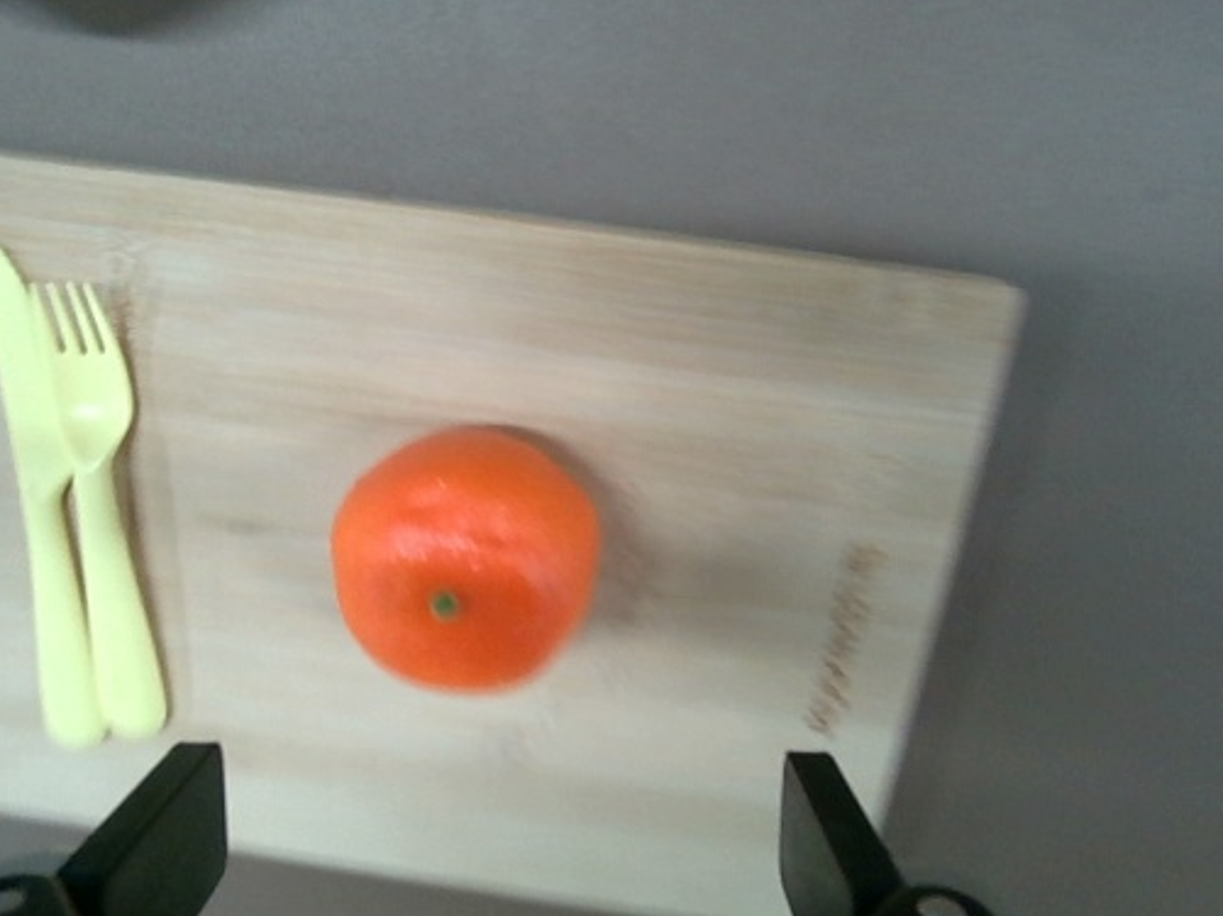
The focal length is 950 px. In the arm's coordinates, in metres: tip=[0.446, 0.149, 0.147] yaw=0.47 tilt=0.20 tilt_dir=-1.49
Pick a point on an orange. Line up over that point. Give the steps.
Orange: at (467, 538)
Where the gripper would land: (551, 586)
Gap right in the image ≈ -0.020 m
Gap up in the image ≈ 0.015 m
Image right, in the arm's axes = (cos(yaw), sin(yaw)) = (cos(0.47), sin(0.47)) = (0.892, 0.453)
Image up, in the arm's axes = (-sin(yaw), cos(yaw)) = (-0.453, 0.892)
Move = gap right * image right + gap up * image up = -0.020 * (0.892, 0.453) + 0.015 * (-0.453, 0.892) = (-0.025, 0.004) m
New position = tip + move = (0.446, 0.149) + (-0.025, 0.004) = (0.421, 0.153) m
Length of the move = sqrt((-0.025)^2 + 0.004^2) = 0.025 m
Lined up already (within 0.02 m)? 0.025 >= 0.02, so no
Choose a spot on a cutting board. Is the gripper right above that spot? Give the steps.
Cutting board: at (770, 416)
Where the gripper would land: (551, 586)
Gap right in the image ≈ 0.062 m
Gap up in the image ≈ 0.034 m
Image right, in the arm's axes = (cos(yaw), sin(yaw)) = (cos(0.47), sin(0.47)) = (0.892, 0.453)
Image up, in the arm's axes = (-sin(yaw), cos(yaw)) = (-0.453, 0.892)
Move = gap right * image right + gap up * image up = 0.062 * (0.892, 0.453) + 0.034 * (-0.453, 0.892) = (0.040, 0.058) m
New position = tip + move = (0.446, 0.149) + (0.040, 0.058) = (0.486, 0.207) m
Length of the move = sqrt(0.040^2 + 0.058^2) = 0.070 m
Lined up (within 0.02 m)? 0.070 >= 0.02, so no
